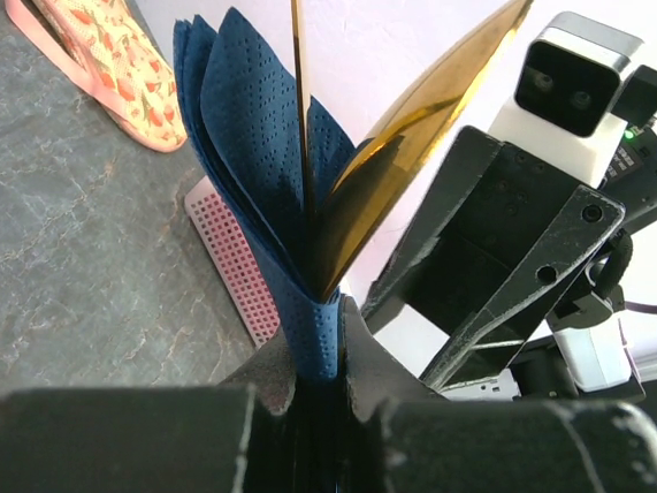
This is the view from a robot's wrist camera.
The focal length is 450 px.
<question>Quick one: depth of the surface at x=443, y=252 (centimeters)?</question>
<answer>23.7 cm</answer>
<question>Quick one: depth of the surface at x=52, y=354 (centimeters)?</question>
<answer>39.0 cm</answer>
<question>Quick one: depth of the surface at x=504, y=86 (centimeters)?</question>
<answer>68.5 cm</answer>
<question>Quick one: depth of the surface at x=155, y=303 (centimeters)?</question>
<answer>52.8 cm</answer>
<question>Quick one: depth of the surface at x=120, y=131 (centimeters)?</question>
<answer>58.0 cm</answer>
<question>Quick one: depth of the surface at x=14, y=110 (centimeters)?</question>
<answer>44.4 cm</answer>
